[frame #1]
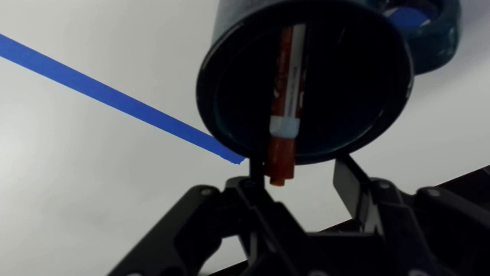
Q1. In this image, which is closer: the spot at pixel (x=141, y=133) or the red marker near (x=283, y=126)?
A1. the red marker near (x=283, y=126)

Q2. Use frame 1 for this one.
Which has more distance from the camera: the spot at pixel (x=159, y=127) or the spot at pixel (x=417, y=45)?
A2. the spot at pixel (x=159, y=127)

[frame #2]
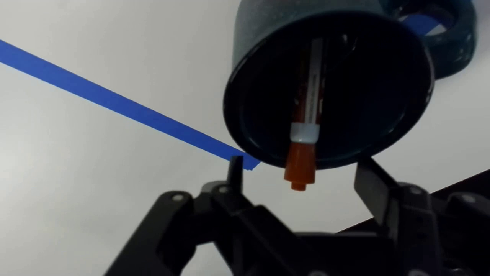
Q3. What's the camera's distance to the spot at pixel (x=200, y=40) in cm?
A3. about 21.6 centimetres

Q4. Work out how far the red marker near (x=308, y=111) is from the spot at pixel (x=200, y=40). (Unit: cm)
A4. about 10.8 centimetres

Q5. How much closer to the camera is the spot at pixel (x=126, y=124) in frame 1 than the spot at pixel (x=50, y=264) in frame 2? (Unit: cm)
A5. 30.5 centimetres

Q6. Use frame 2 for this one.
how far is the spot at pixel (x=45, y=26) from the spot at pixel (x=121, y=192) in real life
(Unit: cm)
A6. about 23.9 centimetres

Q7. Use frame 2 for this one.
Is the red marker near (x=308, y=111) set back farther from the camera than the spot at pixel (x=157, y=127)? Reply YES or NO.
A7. NO

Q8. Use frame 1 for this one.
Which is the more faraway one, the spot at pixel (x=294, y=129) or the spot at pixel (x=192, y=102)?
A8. the spot at pixel (x=192, y=102)

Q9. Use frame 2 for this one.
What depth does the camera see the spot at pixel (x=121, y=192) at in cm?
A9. about 38.5 centimetres

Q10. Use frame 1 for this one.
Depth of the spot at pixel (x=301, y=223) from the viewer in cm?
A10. about 47.0 centimetres

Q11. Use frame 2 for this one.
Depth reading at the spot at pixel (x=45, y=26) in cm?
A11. about 20.6 centimetres

